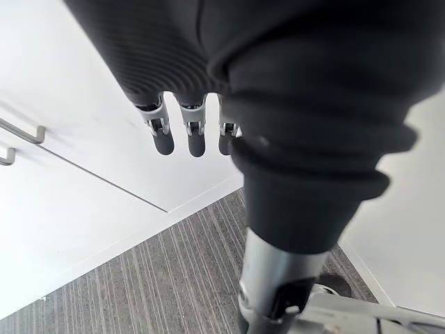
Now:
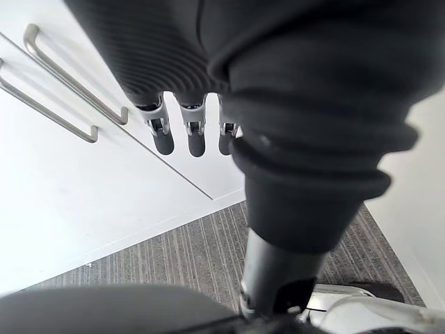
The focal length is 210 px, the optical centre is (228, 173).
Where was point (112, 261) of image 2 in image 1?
[69, 292]
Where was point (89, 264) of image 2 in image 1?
[43, 297]
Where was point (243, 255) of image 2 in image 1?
[205, 263]
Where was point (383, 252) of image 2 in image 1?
hidden
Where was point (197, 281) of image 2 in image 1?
[159, 299]
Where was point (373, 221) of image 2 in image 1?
hidden
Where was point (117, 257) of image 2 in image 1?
[74, 286]
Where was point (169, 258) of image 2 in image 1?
[129, 279]
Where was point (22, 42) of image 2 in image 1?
out of view
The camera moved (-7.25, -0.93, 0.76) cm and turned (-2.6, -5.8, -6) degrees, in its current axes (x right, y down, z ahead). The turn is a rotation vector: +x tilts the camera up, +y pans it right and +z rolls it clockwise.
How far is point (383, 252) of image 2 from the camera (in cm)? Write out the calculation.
In image 1: hidden, so can't triangulate
Depth ≈ 46.9 cm
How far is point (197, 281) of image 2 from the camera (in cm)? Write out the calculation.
In image 1: (159, 299)
Lens distortion: small
Without the rotation = (159, 299) rotated by (2.6, 5.8, 6) degrees = (172, 277)
Parallax in x = 172 - 197 = -25 px
Pixels from centre = 172 - 228 = -56 px
Depth = (focal length * move right - pixels from centre * move ahead) / parallax = (210 * (-7.25) - (-56) * 0.76) / (-25) = (-1522.5 - (-42.56)) / (-25) = -1479.94 / (-25) = 59.2 cm
